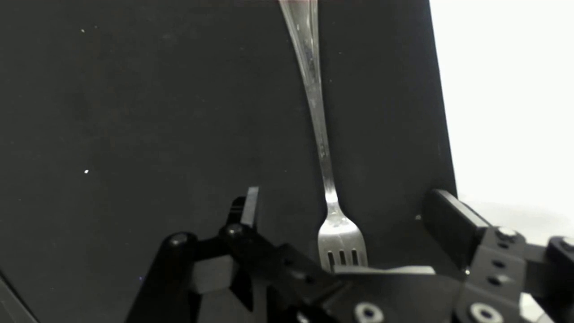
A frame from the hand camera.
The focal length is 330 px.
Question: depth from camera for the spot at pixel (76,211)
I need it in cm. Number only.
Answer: 20.0

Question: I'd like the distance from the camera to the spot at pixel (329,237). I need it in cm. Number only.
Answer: 18.1

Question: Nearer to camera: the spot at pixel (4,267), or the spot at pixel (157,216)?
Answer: spot at pixel (157,216)

